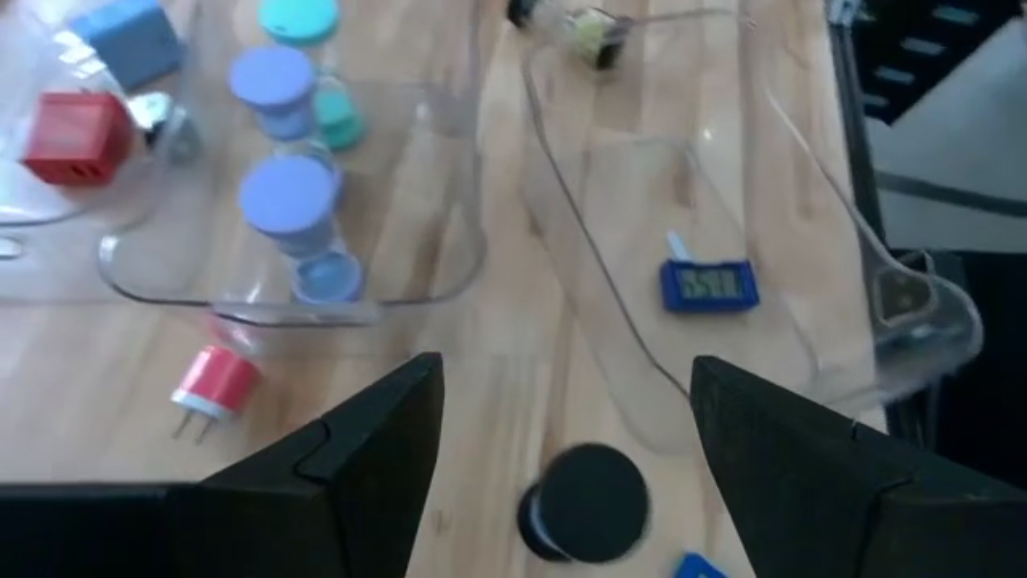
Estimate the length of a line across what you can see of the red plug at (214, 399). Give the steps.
Real span ≈ 3.3 cm
Endpoints: (183, 380), (236, 414)
Apparent span = √((236 - 183)² + (414 - 380)²) = 63 px
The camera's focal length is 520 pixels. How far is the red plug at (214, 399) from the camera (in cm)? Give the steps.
Distance from the camera = focal length · real span / apparent span = 520 · 3.3 / 63 = 27.2 cm
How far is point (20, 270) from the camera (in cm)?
32.0
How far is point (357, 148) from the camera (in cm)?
39.0
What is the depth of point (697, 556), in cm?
29.4
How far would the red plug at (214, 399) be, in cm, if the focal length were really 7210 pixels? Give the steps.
Distance from the camera = focal length · real span / apparent span = 7210 · 3.3 / 63 = 377.7 cm
